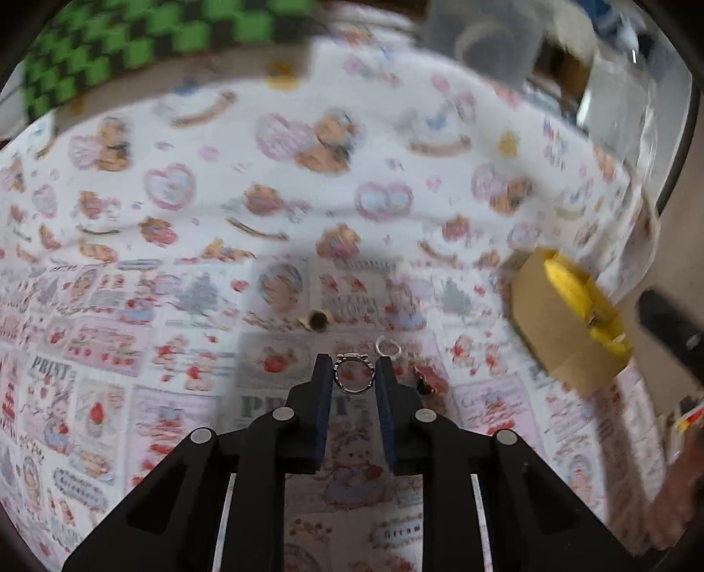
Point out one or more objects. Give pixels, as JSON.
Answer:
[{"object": "beaded ring", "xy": [353, 373]}]

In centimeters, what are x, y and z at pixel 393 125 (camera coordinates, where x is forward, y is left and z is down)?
(12.0, -2.2, -8.8)

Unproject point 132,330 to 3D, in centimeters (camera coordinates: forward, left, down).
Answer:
(12.4, 13.3, 2.2)

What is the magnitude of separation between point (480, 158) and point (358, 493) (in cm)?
19.1

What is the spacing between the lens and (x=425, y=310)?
173 millimetres

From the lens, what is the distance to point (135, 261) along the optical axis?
0.158 m

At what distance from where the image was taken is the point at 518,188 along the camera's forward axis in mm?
152

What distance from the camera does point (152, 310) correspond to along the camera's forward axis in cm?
13.7

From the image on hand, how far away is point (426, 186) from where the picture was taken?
0.498 ft

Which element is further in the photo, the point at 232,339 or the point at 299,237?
the point at 299,237

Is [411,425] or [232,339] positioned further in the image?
[232,339]

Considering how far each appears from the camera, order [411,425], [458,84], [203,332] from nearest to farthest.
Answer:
[411,425], [458,84], [203,332]

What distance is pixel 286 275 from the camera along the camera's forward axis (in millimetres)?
172

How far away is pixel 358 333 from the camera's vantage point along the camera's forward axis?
0.153 meters

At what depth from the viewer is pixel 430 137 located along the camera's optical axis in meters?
0.127

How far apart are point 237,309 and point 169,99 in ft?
0.417

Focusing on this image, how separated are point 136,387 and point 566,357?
250mm

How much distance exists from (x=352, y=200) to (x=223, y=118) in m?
0.088
